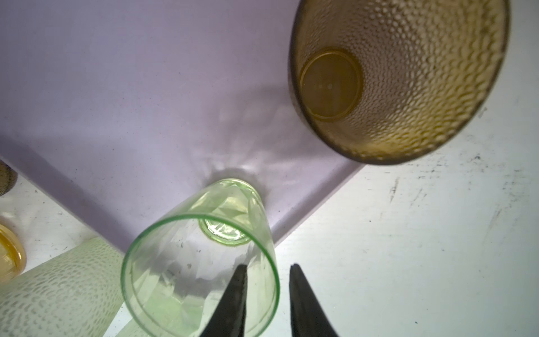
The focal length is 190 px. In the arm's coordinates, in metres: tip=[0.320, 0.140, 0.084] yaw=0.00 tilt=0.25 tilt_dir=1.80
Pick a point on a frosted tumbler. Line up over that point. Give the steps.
Frosted tumbler: at (171, 297)
Where the gripper would land: (266, 273)
Gap right in the image ≈ -0.054 m
Gap up in the image ≈ -0.021 m
Image right, in the arm's axes = (cos(yaw), sin(yaw)) = (cos(0.00), sin(0.00)) = (1.000, 0.000)
Image up, in the arm's axes = (-sin(yaw), cos(yaw)) = (0.000, 1.000)
Move = gap right × image right + gap up × image up = -0.054 × (1.000, 0.000) + (-0.021) × (0.000, 1.000) = (-0.054, -0.021) m
Goal = tip + move = (0.320, 0.140) + (-0.054, -0.021) = (0.266, 0.119) m
Distance to move = √((-0.054)² + (-0.021)²) = 0.058 m
Already lined up (within 0.02 m)? 0.058 ≥ 0.02, so no
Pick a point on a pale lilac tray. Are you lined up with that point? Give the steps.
Pale lilac tray: at (146, 107)
Where the gripper would land: (266, 273)
Gap right in the image ≈ -0.093 m
Gap up in the image ≈ 0.079 m
Image right, in the arm's axes = (cos(yaw), sin(yaw)) = (cos(0.00), sin(0.00)) = (1.000, 0.000)
Image up, in the arm's axes = (-sin(yaw), cos(yaw)) = (0.000, 1.000)
Move = gap right × image right + gap up × image up = -0.093 × (1.000, 0.000) + 0.079 × (0.000, 1.000) = (-0.093, 0.079) m
Goal = tip + move = (0.320, 0.140) + (-0.093, 0.079) = (0.227, 0.219) m
Distance to move = √((-0.093)² + 0.079²) = 0.122 m
Lined up (within 0.02 m)? 0.122 ≥ 0.02, so no
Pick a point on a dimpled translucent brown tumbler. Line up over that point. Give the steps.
Dimpled translucent brown tumbler: at (356, 77)
Where the gripper would land: (266, 273)
Gap right in the image ≈ 0.060 m
Gap up in the image ≈ 0.097 m
Image right, in the arm's axes = (cos(yaw), sin(yaw)) = (cos(0.00), sin(0.00)) = (1.000, 0.000)
Image up, in the arm's axes = (-sin(yaw), cos(yaw)) = (0.000, 1.000)
Move = gap right × image right + gap up × image up = 0.060 × (1.000, 0.000) + 0.097 × (0.000, 1.000) = (0.060, 0.097) m
Goal = tip + move = (0.320, 0.140) + (0.060, 0.097) = (0.380, 0.237) m
Distance to move = √(0.060² + 0.097²) = 0.114 m
Already lined up (within 0.02 m)? 0.114 ≥ 0.02, so no
